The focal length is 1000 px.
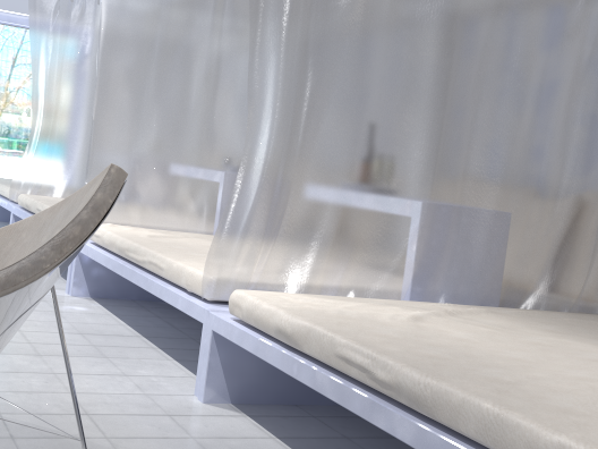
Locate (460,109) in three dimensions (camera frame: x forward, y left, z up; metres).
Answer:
(3.73, -0.61, 0.43)

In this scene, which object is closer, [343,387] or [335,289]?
[343,387]

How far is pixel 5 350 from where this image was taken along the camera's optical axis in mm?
3798

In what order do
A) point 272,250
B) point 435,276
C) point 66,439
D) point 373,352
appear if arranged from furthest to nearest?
point 435,276
point 272,250
point 66,439
point 373,352

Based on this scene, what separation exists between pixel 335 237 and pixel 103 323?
1572 mm

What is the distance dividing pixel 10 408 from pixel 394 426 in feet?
4.33

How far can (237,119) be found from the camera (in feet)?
18.7

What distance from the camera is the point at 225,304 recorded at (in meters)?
3.59

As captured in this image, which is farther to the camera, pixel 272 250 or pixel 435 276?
pixel 435 276

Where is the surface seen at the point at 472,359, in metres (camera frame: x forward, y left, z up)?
(2.41, -0.42, -0.33)

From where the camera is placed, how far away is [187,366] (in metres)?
3.91

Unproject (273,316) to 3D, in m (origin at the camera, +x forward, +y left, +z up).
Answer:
(2.90, 0.07, -0.27)

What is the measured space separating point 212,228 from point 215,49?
997 mm

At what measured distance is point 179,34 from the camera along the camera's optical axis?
18.2 feet

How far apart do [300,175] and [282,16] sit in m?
0.54

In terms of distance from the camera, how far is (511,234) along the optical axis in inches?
151

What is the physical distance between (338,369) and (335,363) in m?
0.02

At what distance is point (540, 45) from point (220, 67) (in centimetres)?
229

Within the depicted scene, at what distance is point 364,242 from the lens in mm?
3631

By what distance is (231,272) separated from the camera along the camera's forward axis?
134 inches

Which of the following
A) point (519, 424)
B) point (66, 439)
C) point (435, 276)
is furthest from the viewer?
point (435, 276)

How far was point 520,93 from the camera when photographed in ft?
12.4

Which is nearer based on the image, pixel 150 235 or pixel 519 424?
pixel 519 424
